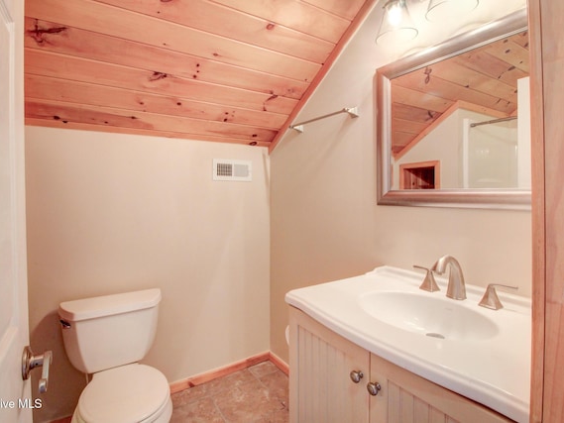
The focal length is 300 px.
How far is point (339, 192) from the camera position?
1.72 m

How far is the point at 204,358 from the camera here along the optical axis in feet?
6.84

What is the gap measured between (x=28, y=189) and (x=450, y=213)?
203cm

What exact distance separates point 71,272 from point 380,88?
1901 mm

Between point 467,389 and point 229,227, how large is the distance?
1713 mm

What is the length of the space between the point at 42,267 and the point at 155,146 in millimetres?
914

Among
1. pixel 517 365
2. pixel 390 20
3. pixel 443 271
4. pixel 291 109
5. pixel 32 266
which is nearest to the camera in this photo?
pixel 517 365

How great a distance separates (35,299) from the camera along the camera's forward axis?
1534 mm

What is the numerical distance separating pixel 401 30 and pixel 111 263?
1.95 metres

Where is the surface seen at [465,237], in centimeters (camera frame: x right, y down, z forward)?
(71, 10, 119)

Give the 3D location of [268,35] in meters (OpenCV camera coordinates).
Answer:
(-0.07, -0.90, 1.52)

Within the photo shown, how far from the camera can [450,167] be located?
1247mm

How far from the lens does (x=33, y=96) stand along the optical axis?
4.60ft

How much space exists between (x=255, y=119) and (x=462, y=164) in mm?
1260

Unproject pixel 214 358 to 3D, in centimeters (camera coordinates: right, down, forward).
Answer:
(-49, 106, 213)

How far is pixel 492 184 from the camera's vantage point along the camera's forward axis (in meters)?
1.12

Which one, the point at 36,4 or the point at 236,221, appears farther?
the point at 236,221

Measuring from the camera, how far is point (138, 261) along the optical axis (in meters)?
1.81

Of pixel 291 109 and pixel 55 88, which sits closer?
pixel 55 88

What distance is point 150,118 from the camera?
1.72 meters

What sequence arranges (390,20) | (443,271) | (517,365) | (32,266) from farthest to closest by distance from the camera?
(32,266), (390,20), (443,271), (517,365)

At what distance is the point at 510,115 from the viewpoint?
107cm

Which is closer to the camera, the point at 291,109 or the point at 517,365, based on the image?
the point at 517,365
